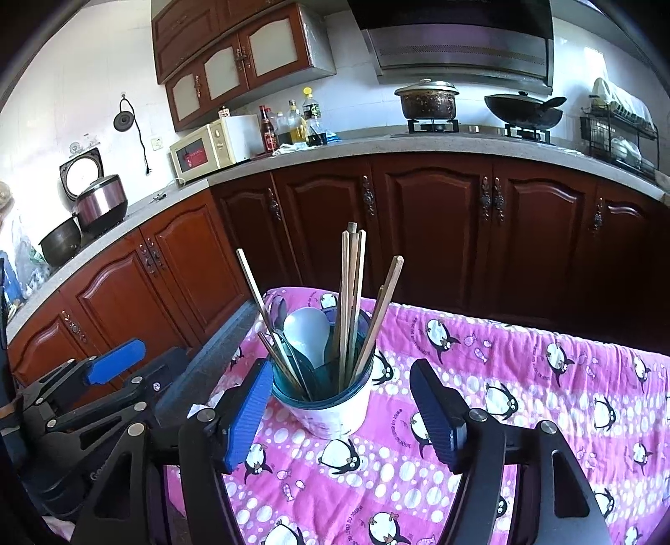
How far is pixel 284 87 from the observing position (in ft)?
3.52

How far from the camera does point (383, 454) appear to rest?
0.883 ft

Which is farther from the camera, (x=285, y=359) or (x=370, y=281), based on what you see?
(x=370, y=281)

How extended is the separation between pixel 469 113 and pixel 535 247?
0.75m

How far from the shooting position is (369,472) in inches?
9.99

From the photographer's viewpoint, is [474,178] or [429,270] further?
[429,270]

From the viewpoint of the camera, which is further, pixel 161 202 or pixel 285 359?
pixel 161 202

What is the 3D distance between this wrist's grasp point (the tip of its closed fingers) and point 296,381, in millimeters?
174

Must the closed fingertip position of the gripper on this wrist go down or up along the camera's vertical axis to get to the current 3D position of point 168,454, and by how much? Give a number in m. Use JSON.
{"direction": "down", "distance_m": 0.017}

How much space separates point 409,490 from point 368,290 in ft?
2.98

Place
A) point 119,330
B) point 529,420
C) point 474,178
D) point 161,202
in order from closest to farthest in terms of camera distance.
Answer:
point 529,420
point 474,178
point 119,330
point 161,202

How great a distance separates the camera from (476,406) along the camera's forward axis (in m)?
0.29

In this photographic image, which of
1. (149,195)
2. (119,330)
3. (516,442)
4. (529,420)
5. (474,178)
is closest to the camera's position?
(516,442)

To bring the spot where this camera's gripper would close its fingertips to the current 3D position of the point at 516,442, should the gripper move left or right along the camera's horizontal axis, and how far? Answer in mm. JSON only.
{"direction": "right", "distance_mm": 61}

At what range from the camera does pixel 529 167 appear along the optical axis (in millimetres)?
543

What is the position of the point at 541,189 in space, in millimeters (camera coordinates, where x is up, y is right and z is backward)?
(337, 633, -563)

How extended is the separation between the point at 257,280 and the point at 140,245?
0.67 meters

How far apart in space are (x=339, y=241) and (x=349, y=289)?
2.542 feet

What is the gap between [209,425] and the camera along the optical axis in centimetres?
7.2

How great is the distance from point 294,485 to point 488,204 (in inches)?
33.84

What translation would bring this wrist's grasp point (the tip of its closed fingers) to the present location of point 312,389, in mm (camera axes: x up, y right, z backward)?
(-71, -31, -163)

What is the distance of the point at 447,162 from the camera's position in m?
0.66

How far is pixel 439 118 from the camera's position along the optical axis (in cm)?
72.5

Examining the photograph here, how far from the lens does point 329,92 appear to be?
107.0cm

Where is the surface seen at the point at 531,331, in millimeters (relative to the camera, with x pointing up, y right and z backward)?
(-49, 284, -298)

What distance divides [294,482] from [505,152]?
0.89 meters

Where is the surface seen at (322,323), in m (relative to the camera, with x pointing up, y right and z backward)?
(-0.030, -0.018, -0.305)
